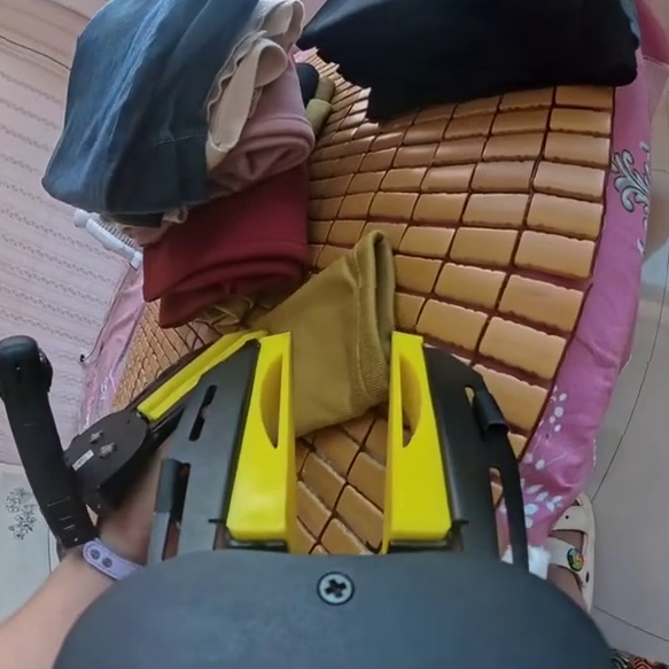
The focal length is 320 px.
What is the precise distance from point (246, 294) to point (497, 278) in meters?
0.286

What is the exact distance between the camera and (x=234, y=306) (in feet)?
1.296

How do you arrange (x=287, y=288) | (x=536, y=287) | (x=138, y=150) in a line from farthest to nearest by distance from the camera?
1. (x=287, y=288)
2. (x=138, y=150)
3. (x=536, y=287)

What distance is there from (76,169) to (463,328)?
0.424m

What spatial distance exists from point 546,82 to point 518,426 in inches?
11.08

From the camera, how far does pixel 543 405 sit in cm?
15.7

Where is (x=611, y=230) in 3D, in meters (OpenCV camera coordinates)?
(0.184, -0.069, 0.160)

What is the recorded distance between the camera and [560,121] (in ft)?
0.589

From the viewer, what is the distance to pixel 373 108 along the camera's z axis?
0.345 meters

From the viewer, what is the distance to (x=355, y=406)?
0.241 metres

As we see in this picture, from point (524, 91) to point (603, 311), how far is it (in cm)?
20.6

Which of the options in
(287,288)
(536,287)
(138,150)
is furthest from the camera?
(287,288)

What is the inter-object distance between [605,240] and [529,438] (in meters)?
0.137

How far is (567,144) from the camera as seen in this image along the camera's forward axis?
0.174m

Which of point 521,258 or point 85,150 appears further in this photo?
point 85,150

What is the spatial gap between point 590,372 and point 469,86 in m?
0.274

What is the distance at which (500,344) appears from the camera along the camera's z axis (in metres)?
0.183

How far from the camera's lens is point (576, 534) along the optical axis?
45.2cm

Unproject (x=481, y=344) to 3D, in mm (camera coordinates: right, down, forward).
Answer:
(93, 6, 192)

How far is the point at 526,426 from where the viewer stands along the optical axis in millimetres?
159

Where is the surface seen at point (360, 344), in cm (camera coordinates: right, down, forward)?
(2.0, 0.8, 24.5)

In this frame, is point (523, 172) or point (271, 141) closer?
point (523, 172)
